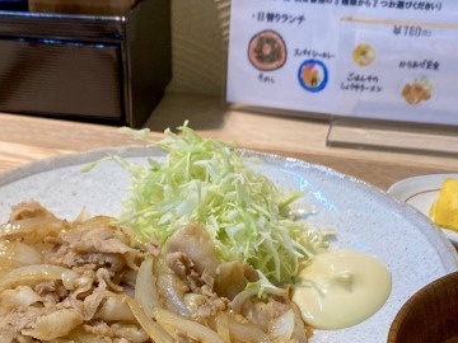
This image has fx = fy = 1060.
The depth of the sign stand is 24.6 inches.
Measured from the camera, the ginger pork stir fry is 17.5 inches away.
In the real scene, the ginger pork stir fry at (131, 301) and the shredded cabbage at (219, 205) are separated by 3.8 inches, point to point.
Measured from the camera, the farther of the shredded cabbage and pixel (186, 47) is pixel (186, 47).
